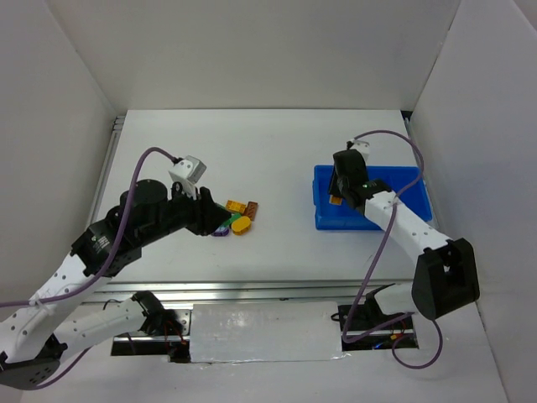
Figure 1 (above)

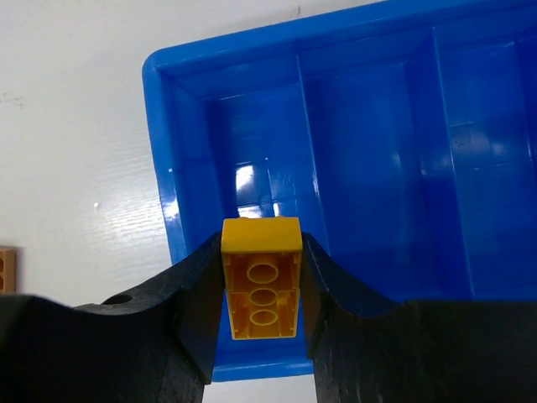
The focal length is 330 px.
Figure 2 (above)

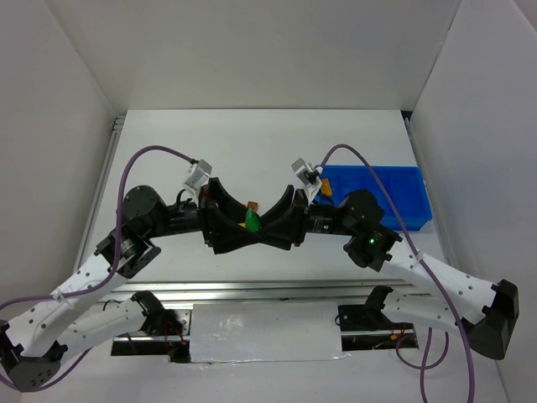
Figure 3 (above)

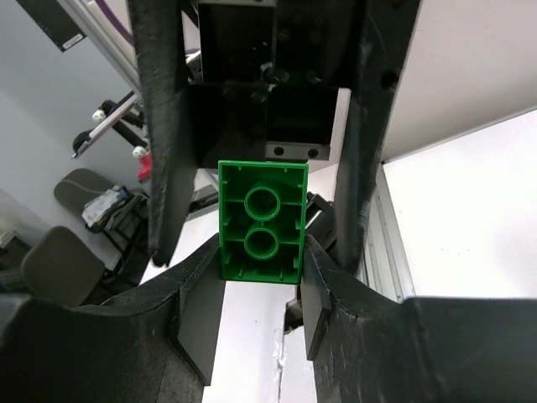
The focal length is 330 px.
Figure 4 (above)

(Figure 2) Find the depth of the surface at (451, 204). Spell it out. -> Twenty-one centimetres
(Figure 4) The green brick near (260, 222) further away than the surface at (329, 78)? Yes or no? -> No
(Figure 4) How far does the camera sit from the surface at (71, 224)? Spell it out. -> Two hundred fifty-six centimetres
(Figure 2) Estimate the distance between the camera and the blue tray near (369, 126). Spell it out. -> Twenty-six centimetres
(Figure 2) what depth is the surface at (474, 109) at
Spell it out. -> Twenty-five centimetres
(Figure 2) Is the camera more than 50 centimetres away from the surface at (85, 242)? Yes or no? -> No
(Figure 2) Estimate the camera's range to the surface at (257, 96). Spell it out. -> Twenty-six centimetres
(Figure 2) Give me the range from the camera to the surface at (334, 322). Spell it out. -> Six centimetres
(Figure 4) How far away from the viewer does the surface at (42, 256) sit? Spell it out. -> One hundred seventy centimetres
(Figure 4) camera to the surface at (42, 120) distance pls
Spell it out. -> Two hundred forty centimetres
